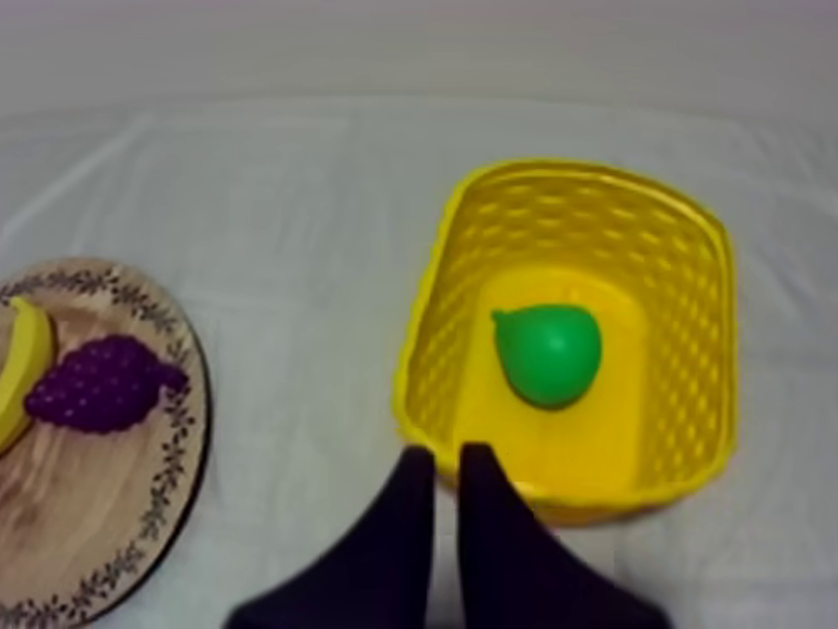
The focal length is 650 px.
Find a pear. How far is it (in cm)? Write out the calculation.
Pixel: (546, 352)
Opposite edges: (544, 304), (556, 409)
Size in the image = √((556 - 544)² + (409 - 304)²) = 106 px
Actual size ≈ 6.7 cm
Distance from the camera = focal length × actual size / size in the image = 650 × 6.7 / 106 = 41.1 cm
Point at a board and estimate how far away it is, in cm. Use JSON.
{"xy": [40, 517], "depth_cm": 37.0}
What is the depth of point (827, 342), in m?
0.458
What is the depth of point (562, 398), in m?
0.403
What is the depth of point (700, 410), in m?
0.360
